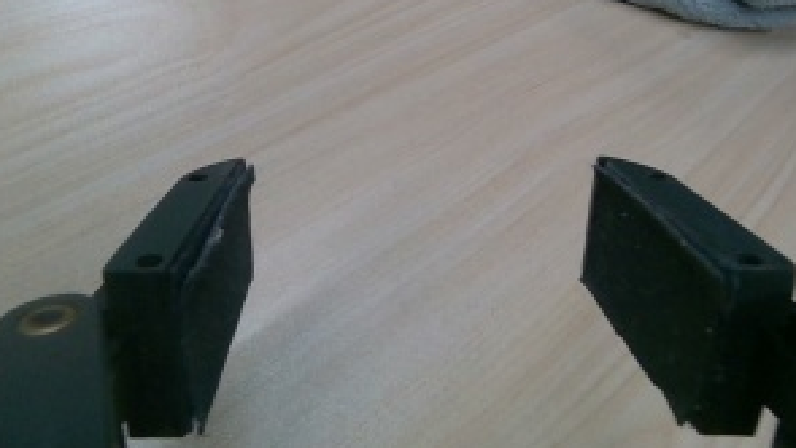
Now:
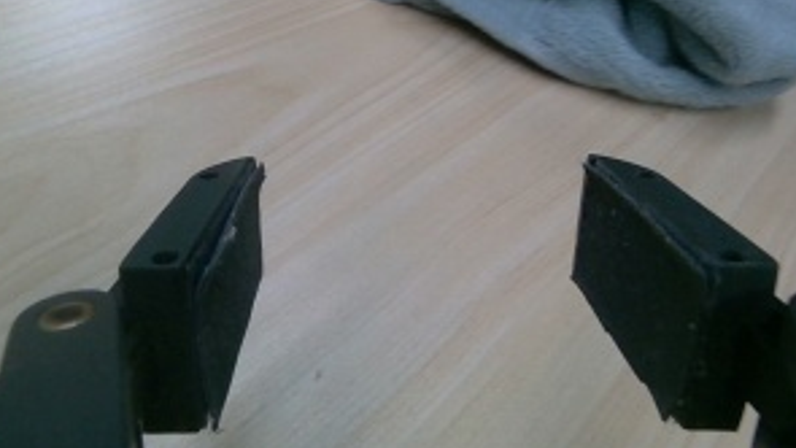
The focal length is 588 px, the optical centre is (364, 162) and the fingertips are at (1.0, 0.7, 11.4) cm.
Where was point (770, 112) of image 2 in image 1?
[795, 33]
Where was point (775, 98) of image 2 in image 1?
out of view
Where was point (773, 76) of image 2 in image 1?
out of view
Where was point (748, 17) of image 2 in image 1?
out of view
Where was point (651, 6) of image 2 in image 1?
out of view
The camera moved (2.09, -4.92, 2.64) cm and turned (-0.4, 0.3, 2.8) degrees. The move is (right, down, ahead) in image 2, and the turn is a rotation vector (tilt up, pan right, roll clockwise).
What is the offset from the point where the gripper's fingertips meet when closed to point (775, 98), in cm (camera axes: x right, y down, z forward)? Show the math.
Match in image 1: out of view, so can't triangulate
Estimated depth ≈ 26.9 cm
Right of the camera ≈ 19.0 cm
Down from the camera ≈ -3.0 cm
Offset = (right, down, depth) − fingertips = (19.0, -3.0, 26.9) − (1.0, 0.7, 11.4) = (18.0, -3.7, 15.5) cm
Between the fingers? no
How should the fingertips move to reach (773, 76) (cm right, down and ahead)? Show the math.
Match in image 1: out of view, so can't triangulate
Estimated depth ≈ 23.3 cm
Right of the camera ≈ 16.4 cm
Down from the camera ≈ -3.4 cm
Offset = (right, down, depth) − fingertips = (16.4, -3.4, 23.3) − (1.0, 0.7, 11.4) = (15.4, -4.1, 11.9) cm
Between the fingers? no
